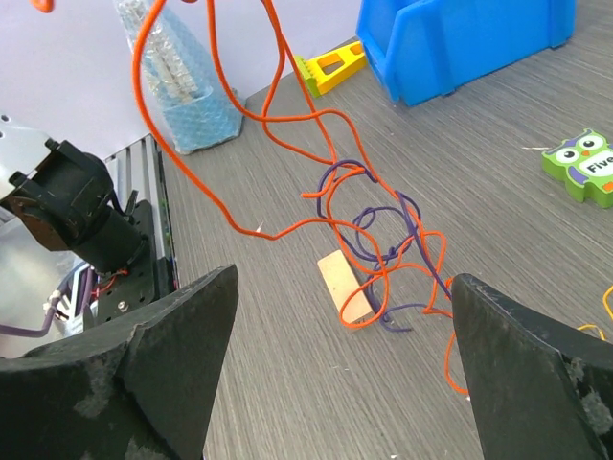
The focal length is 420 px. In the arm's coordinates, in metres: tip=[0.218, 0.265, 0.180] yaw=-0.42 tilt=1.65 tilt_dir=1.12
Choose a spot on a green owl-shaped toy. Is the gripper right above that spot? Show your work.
Green owl-shaped toy: at (598, 168)
Where the gripper would land: (431, 431)
Gap right in the picture ≈ 0.162 m
Gap up in the picture ≈ 0.171 m
Picture right, in the arm's axes = (cos(yaw), sin(yaw)) = (cos(-0.42), sin(-0.42)) = (0.913, -0.408)
Picture up, in the arm's axes = (-sin(yaw), cos(yaw)) = (0.408, 0.913)
Move = gap right * picture right + gap up * picture up = 0.162 * (0.913, -0.408) + 0.171 * (0.408, 0.913) = (0.218, 0.090) m
New position = tip + move = (0.218, 0.265) + (0.218, 0.090) = (0.436, 0.355) m
Length of the move = sqrt(0.218^2 + 0.090^2) = 0.236 m
Lined up (within 0.02 m)? 0.236 >= 0.02, so no
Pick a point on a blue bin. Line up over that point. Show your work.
Blue bin: at (437, 42)
Where the gripper would land: (431, 431)
Gap right in the picture ≈ 0.071 m
Gap up in the picture ≈ 0.363 m
Picture right, in the arm's axes = (cos(yaw), sin(yaw)) = (cos(-0.42), sin(-0.42)) = (0.913, -0.408)
Picture up, in the arm's axes = (-sin(yaw), cos(yaw)) = (0.408, 0.913)
Move = gap right * picture right + gap up * picture up = 0.071 * (0.913, -0.408) + 0.363 * (0.408, 0.913) = (0.213, 0.302) m
New position = tip + move = (0.218, 0.265) + (0.213, 0.302) = (0.431, 0.567) m
Length of the move = sqrt(0.213^2 + 0.302^2) = 0.370 m
Lined up to begin with (within 0.02 m)? 0.370 >= 0.02, so no
